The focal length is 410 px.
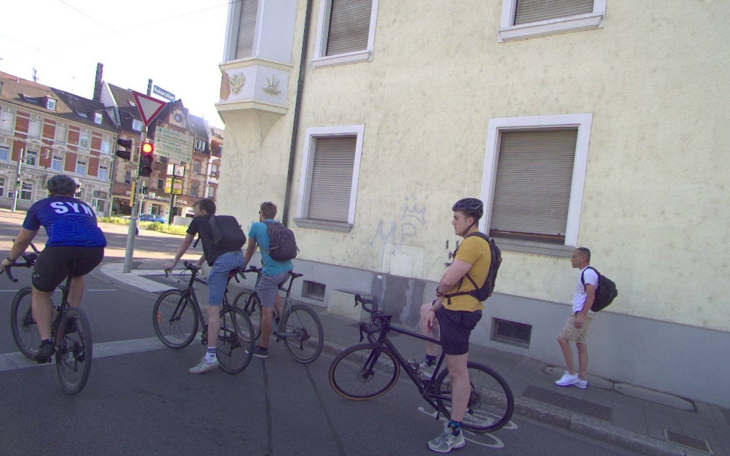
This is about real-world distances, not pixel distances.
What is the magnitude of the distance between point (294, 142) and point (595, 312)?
21.7 feet

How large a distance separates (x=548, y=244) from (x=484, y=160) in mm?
1651

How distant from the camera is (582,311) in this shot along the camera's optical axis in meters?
4.98

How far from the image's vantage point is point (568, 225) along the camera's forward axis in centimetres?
614

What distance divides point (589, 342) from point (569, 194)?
87.6 inches

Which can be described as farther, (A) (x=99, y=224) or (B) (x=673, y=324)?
(B) (x=673, y=324)

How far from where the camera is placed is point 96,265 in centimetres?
353

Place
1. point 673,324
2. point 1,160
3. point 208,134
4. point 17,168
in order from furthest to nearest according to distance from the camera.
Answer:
point 208,134, point 1,160, point 17,168, point 673,324

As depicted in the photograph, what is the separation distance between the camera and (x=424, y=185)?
741 centimetres

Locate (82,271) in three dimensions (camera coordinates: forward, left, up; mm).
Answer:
(3548, 2390, -359)

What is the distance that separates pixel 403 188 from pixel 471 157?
1346 millimetres

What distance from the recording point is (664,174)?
5459 mm

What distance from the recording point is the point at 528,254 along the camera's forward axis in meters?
6.32

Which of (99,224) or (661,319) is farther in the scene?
(661,319)

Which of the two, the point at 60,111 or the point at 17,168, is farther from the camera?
the point at 60,111

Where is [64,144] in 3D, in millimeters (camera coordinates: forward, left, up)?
(51337, 36298, 9692)

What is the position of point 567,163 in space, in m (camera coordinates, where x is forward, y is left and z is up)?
(6.30, -3.13, 0.95)

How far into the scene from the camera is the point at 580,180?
6013mm

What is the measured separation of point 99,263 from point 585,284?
5205 mm

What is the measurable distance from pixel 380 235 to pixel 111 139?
59.3m

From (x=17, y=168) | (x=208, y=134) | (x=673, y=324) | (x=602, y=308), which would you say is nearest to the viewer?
(x=602, y=308)

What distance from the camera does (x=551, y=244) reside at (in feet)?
20.4

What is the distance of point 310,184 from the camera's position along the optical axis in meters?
8.99
